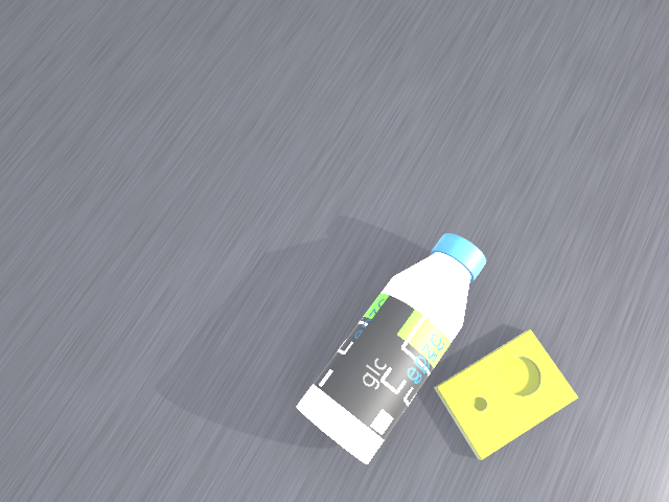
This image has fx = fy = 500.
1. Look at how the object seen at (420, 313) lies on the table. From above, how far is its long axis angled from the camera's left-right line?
53°
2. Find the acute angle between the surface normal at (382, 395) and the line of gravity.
23°
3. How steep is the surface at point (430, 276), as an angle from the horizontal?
29°
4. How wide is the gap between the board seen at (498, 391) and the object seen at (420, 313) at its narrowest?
12 millimetres
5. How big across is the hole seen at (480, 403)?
8 millimetres
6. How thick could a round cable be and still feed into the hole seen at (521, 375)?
23 millimetres
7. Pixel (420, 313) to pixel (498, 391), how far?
73 millimetres
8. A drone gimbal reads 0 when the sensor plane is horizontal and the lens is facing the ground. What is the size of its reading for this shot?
18°
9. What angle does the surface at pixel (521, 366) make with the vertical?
90°
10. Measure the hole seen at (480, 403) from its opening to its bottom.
4 millimetres
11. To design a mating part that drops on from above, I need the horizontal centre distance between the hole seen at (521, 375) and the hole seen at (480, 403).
29 millimetres
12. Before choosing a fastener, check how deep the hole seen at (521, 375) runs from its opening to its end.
4 millimetres
